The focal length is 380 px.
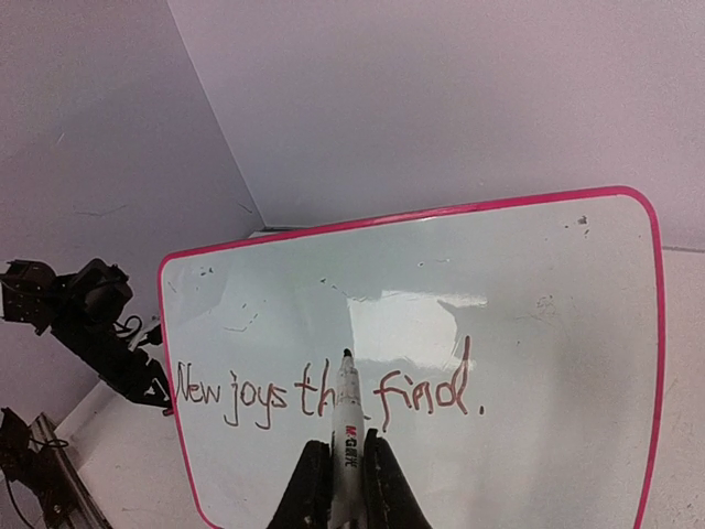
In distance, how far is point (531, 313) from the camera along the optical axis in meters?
0.216

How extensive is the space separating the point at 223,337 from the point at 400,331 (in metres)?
0.155

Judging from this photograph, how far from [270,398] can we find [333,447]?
21.6 centimetres

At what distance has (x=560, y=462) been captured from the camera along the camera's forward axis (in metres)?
0.204

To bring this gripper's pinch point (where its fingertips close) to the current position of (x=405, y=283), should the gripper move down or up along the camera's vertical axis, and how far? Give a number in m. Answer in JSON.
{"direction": "up", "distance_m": 0.041}

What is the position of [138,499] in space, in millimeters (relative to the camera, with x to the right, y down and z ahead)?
(-290, 325, 410)

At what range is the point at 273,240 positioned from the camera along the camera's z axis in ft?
0.966

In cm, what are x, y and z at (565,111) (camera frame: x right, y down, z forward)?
(32.8, -23.2, 46.8)

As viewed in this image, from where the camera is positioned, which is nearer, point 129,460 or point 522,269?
point 522,269

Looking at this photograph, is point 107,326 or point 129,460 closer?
point 107,326

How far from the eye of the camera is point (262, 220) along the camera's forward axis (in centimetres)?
104.9

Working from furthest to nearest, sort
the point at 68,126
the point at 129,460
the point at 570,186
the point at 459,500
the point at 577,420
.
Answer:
the point at 68,126
the point at 570,186
the point at 129,460
the point at 459,500
the point at 577,420

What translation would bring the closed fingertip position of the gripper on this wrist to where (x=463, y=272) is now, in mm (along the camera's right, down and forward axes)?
(73, -48, 140)

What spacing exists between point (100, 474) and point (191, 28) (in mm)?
934

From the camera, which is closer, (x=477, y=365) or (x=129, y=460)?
(x=477, y=365)

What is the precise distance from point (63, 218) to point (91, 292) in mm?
350

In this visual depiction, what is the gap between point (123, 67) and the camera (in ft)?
2.187

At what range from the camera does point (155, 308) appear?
801 millimetres

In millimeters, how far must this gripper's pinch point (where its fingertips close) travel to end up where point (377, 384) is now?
167

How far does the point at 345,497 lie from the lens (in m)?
0.075

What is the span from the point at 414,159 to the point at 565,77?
31.1 centimetres

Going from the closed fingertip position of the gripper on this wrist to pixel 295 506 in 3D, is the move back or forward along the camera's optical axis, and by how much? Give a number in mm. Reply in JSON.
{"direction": "back", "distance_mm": 31}

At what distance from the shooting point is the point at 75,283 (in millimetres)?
393

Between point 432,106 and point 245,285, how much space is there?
461 mm

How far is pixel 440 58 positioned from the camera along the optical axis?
52.3 cm

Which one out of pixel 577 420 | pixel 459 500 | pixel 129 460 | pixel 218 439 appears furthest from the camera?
pixel 129 460

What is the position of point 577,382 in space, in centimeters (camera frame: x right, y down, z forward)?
(14.7, 7.3, 20.3)
